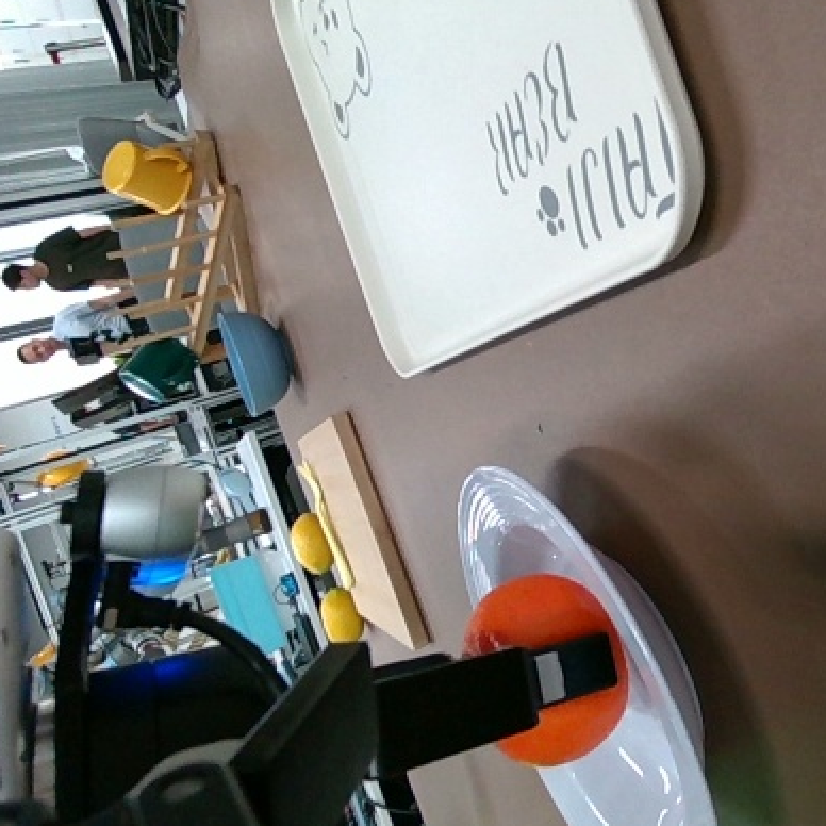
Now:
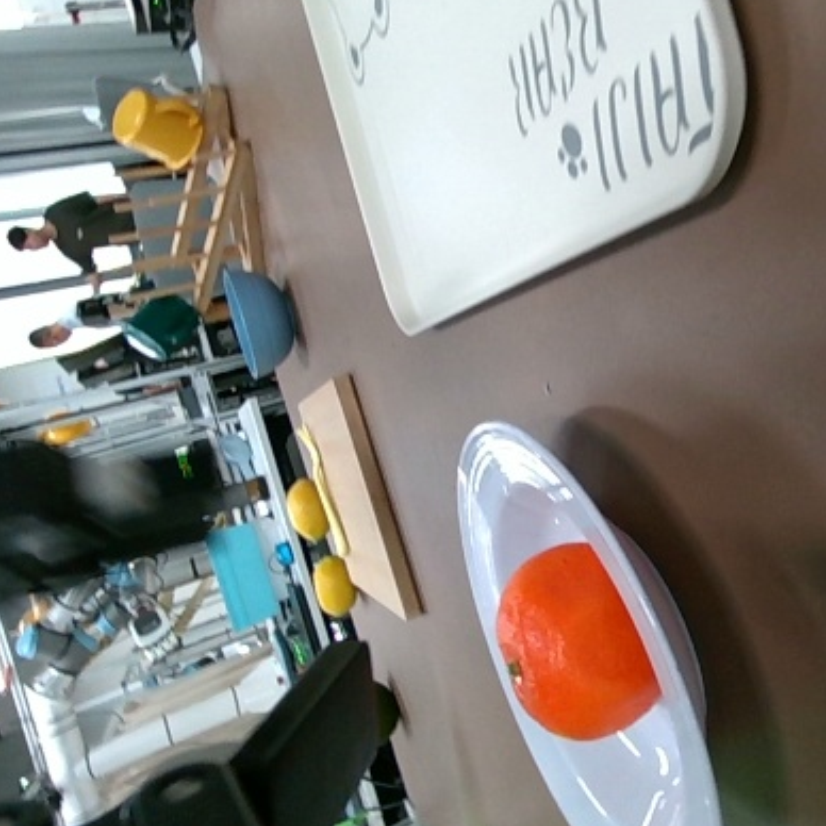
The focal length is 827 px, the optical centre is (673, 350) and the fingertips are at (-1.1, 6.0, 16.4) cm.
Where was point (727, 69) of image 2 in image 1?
[684, 146]
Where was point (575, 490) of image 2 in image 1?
[568, 530]
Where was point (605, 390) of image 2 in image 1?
[593, 431]
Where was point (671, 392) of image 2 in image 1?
[655, 433]
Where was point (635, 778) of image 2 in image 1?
[641, 797]
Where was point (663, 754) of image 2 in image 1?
[665, 773]
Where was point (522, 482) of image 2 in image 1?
[518, 521]
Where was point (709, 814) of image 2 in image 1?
[708, 825]
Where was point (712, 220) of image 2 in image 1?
[682, 277]
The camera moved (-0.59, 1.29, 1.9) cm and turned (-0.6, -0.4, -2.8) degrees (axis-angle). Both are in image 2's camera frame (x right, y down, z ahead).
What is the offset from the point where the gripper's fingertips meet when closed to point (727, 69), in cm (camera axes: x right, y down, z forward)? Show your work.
Match in image 1: (684, 146)
Lens distortion: small
Without the rotation = (684, 146) rotated by (0.6, 0.4, 2.8) degrees = (700, 138)
Disparity in y = 138 - 69 = 69 px
Pixels from centre = 138 - 350 = -212 px
Depth = (focal length × move down - pixels from centre × move ahead) / disparity = (827 × 1.29 - (-212) × 1.9) / 69 = (1066.83 - (-402.8)) / 69 = 1469.63 / 69 = 21.3 cm
Right of the camera = (x - centre x) × depth / focal length = (727 - 673) × 21.3 / 827 = 1.4 cm
Down from the camera = (y - centre y) × depth / focal length = (69 - 350) × 21.3 / 827 = -7.2 cm
From the fingertips = (right, down, depth) - fingertips = (1.4, -7.2, 21.3) - (-1.1, 6.0, 16.4) = (2.5, -13.2, 4.9) cm
Would the fingertips close on that exact spot? no
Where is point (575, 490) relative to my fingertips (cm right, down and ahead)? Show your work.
Match in image 1: (568, 530)
Lens distortion: small
Without the rotation = (568, 530) rotated by (0.6, 0.4, 2.8) degrees = (566, 516)
Disparity in y = 516 - 490 = 26 px
Pixels from centre = 516 - 350 = 166 px
Depth = (focal length × move down - pixels from centre × move ahead) / disparity = (827 × 1.29 - 166 × 1.9) / 26 = (1066.83 - 315.4) / 26 = 751.43 / 26 = 28.9 cm
Right of the camera = (x - centre x) × depth / focal length = (575 - 673) × 28.9 / 827 = -3.4 cm
Down from the camera = (y - centre y) × depth / focal length = (490 - 350) × 28.9 / 827 = 4.9 cm
From the fingertips = (right, down, depth) - fingertips = (-3.4, 4.9, 28.9) - (-1.1, 6.0, 16.4) = (-2.3, -1.1, 12.5) cm
Would the fingertips close on that exact spot? no
